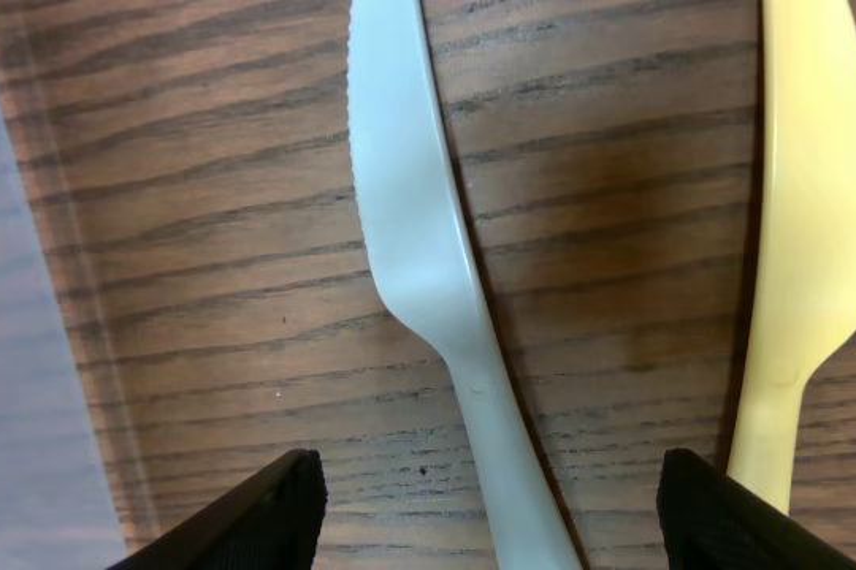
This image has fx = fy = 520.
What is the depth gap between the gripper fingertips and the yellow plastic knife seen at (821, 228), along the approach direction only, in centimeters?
2.6
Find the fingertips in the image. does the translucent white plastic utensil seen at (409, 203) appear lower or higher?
Higher
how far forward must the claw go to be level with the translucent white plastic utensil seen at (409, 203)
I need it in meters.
0.033
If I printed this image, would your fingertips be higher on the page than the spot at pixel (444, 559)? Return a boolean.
True
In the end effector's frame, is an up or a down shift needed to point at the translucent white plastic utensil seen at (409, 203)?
up
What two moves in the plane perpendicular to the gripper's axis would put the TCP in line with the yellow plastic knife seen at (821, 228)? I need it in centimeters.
right by 6.7, then up by 3.9
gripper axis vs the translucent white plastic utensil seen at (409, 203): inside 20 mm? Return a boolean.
False
